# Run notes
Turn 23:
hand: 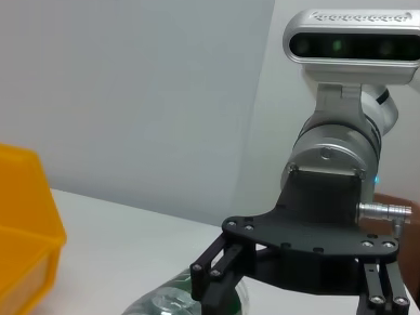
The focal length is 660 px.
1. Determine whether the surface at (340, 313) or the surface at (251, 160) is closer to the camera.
The surface at (340, 313) is the nearer one.
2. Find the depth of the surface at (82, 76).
81.8 centimetres or so.
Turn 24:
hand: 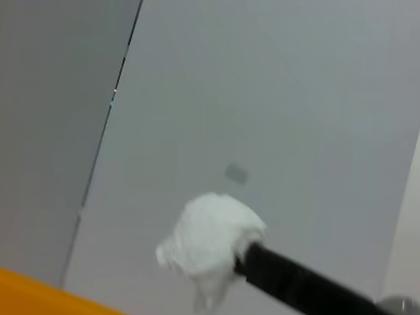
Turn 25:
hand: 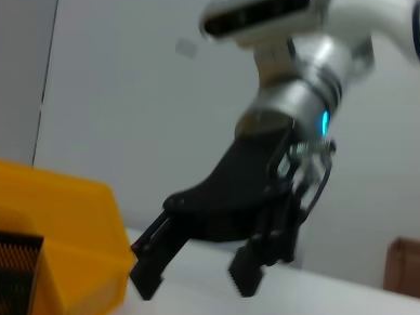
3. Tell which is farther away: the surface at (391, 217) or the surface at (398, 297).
I think the surface at (391, 217).
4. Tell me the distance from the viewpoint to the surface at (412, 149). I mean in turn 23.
About 287.6 centimetres.
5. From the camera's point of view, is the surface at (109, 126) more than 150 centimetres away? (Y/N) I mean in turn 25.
N
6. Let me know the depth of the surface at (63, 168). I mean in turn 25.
93.1 centimetres from the camera.
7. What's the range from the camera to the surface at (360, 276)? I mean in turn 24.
Close to 82.9 centimetres.
